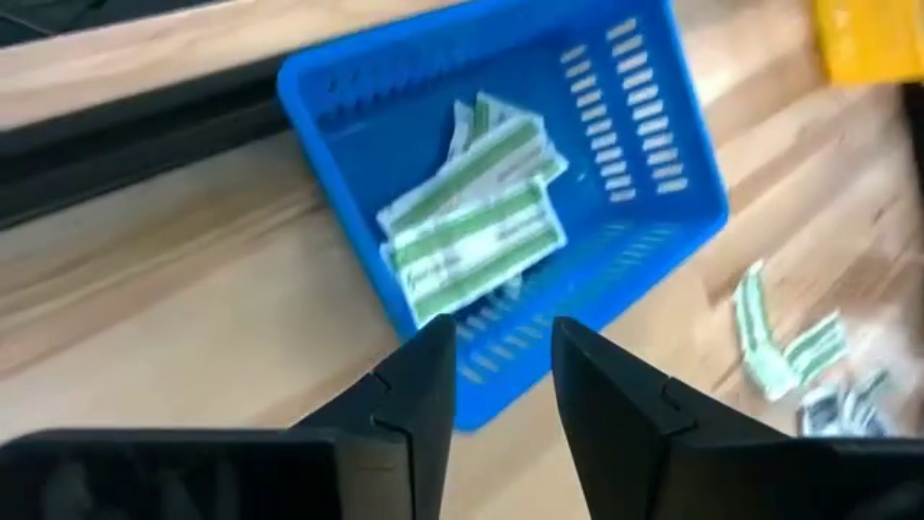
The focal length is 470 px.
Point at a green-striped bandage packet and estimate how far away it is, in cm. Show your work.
Pixel: (469, 247)
Edge pixels: (460, 209), (495, 288)
Apparent size = √((495 − 460)² + (288 − 209)²) = 86 px
Real size ≈ 3.4 cm
Distance from the camera = focal length × real size / apparent size = 470 × 3.4 / 86 = 18.6 cm
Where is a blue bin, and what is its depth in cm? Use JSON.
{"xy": [370, 85], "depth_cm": 15.3}
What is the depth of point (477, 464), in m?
0.209
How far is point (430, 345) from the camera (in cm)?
8.7
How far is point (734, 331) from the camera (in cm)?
30.3
